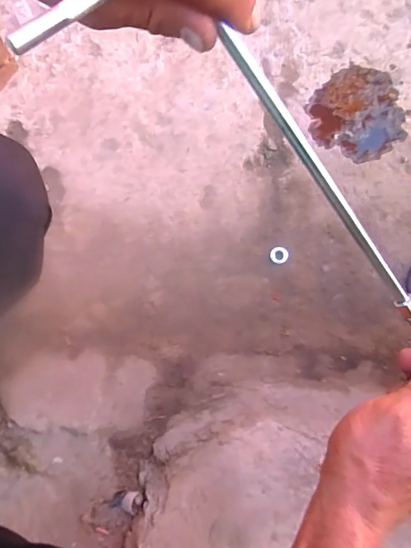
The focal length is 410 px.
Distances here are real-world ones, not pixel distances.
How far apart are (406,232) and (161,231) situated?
41.7 cm

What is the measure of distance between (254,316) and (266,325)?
0.079 ft

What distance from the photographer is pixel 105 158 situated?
711mm

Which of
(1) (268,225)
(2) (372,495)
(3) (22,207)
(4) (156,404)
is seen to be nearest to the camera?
(2) (372,495)

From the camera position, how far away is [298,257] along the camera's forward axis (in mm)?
689

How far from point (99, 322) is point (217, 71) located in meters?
0.517

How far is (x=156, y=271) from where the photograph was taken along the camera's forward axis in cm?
67.2

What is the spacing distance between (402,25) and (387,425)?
2.776 feet

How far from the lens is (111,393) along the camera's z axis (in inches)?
24.13

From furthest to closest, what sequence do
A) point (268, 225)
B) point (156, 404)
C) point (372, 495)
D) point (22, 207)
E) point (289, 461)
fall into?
1. point (268, 225)
2. point (156, 404)
3. point (289, 461)
4. point (22, 207)
5. point (372, 495)

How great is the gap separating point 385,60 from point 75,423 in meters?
0.838

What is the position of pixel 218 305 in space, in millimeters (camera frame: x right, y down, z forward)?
(21, 51, 661)

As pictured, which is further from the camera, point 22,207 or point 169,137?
point 169,137

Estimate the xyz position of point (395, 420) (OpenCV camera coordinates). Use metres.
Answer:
(0.111, 0.086, 0.239)

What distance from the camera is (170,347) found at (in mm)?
641

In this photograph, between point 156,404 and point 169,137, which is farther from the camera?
point 169,137

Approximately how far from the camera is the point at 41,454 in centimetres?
58.4

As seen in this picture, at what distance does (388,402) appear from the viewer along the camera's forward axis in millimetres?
249

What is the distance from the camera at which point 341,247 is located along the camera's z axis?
2.305ft

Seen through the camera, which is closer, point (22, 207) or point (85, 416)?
point (22, 207)

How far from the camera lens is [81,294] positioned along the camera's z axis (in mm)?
660

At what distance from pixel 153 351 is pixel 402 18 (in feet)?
2.605

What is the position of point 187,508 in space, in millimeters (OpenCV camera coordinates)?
(-23, 305, 533)
